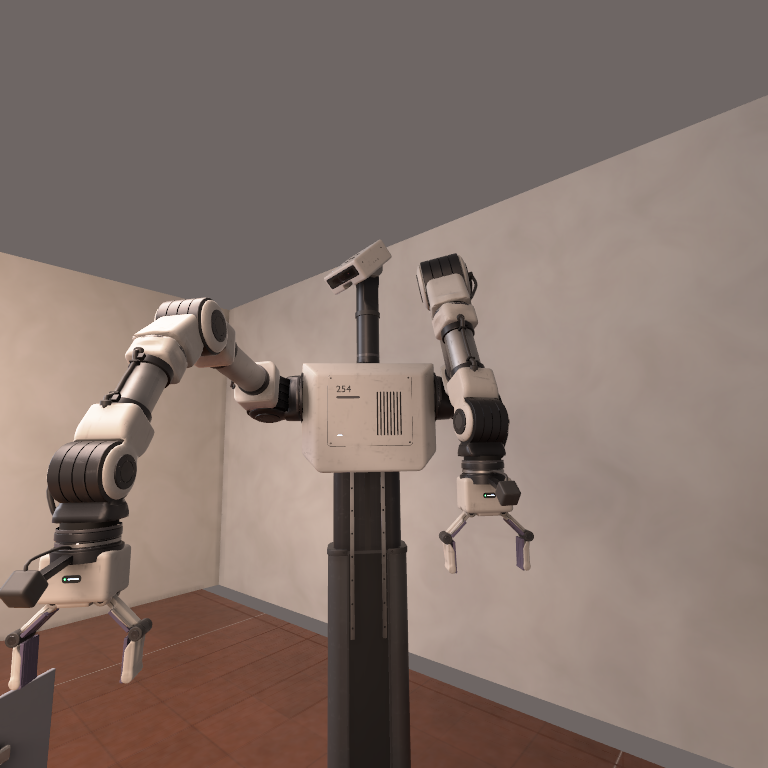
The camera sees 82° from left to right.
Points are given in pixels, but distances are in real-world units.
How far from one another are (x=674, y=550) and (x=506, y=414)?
1.691m

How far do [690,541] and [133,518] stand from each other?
12.211ft

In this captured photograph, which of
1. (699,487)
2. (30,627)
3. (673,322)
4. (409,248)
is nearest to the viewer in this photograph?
(30,627)

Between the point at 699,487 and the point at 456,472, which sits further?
the point at 456,472

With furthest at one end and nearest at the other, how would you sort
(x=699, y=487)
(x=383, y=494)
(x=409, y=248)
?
(x=409, y=248), (x=699, y=487), (x=383, y=494)

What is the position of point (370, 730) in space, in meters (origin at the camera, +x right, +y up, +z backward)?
(-0.035, -0.888, -1.122)

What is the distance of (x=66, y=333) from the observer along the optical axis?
130.20 inches

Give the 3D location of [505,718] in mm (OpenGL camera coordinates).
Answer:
(543, -1495, -1957)

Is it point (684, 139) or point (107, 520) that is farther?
point (684, 139)

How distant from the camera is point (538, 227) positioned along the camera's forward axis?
92.94 inches

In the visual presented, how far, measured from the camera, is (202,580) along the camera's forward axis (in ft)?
12.760

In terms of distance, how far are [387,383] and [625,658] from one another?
5.869 ft

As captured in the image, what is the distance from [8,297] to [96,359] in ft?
2.196

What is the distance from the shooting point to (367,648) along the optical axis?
115.0 centimetres

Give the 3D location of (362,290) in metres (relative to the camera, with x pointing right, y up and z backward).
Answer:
(-0.056, 0.245, -1.148)

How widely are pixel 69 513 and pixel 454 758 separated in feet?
6.271

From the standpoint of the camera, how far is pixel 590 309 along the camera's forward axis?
2143 millimetres

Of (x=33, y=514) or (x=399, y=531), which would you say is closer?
(x=399, y=531)

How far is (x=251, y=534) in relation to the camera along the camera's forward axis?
3753 millimetres

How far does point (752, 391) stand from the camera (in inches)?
67.60

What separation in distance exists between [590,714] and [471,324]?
7.031 feet

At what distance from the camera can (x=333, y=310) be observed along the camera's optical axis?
336.8 cm

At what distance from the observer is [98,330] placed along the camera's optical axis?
11.395 feet
